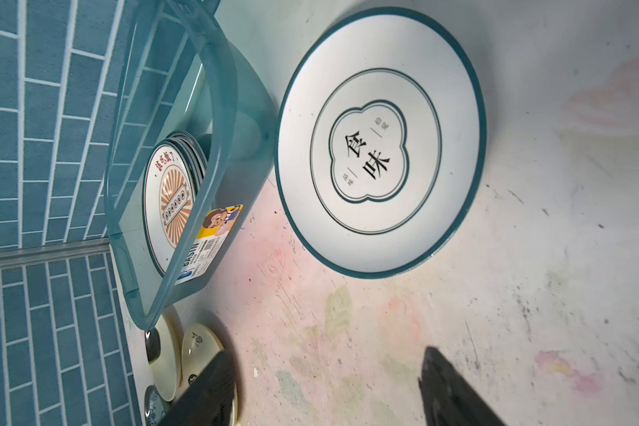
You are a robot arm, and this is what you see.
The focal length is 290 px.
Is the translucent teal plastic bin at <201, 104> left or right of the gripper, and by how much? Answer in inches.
Left: 6.9 in.
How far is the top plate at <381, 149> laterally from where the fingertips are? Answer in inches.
Right: 1.9 in.
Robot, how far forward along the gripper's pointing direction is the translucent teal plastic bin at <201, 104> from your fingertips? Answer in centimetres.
36.8 cm.
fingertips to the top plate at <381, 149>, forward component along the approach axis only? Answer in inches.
6.0 in.
